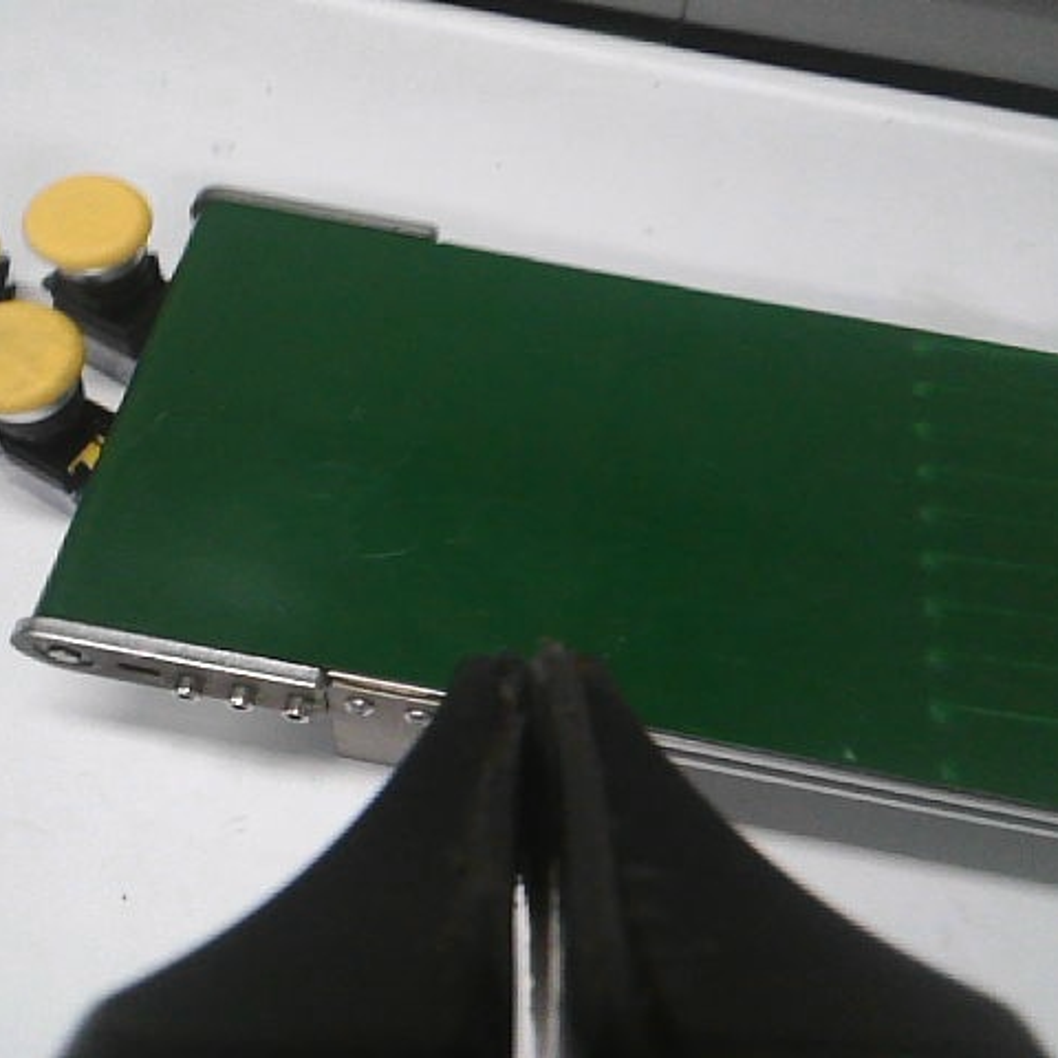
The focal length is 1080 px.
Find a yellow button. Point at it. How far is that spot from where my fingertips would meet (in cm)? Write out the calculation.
Where the fingertips would meet: at (522, 793), depth ≈ 11.6 cm
Yellow button: at (91, 221), depth ≈ 33.8 cm
Forward = object depth - fingertip depth = 33.8 - 11.6 = 22.2 cm
Right of the fingertips ≈ -13.4 cm
Down from the fingertips ≈ -11.4 cm
Distance = √(forward² + right² + down²) = √(22.2² + (-13.4)² + (-11.4)²) = 28.3 cm
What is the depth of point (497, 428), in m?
0.321
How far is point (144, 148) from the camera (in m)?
0.450
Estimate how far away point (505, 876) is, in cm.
7.1
